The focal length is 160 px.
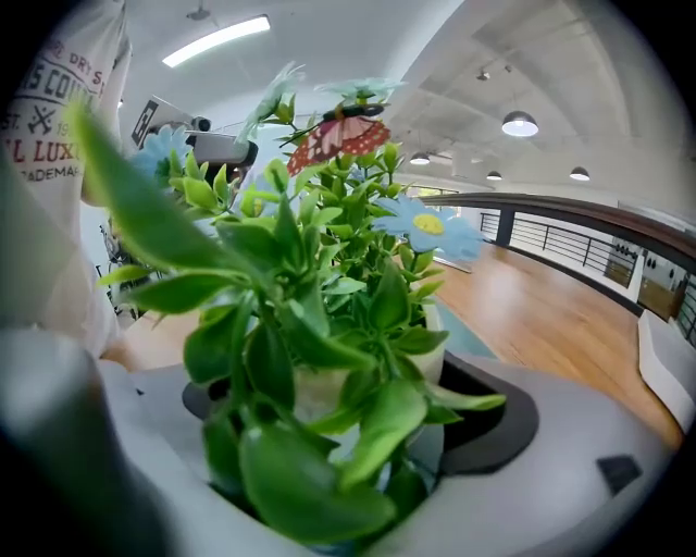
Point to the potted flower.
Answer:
(325, 272)

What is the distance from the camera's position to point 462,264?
1.109 ft
